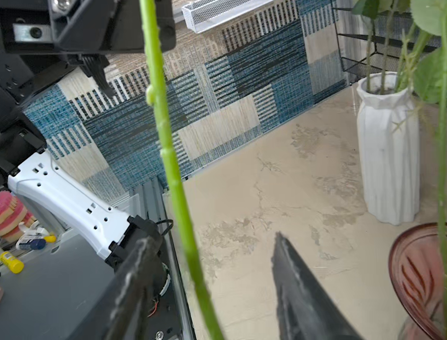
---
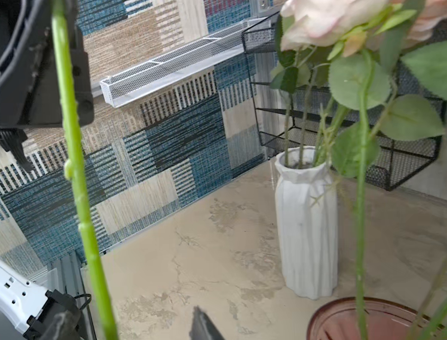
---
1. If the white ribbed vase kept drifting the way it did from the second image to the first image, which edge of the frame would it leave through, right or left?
right
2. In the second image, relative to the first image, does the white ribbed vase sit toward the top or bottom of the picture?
bottom
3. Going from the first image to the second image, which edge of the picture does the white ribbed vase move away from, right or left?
right
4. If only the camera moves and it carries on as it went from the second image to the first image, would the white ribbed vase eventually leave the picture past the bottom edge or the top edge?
the top edge
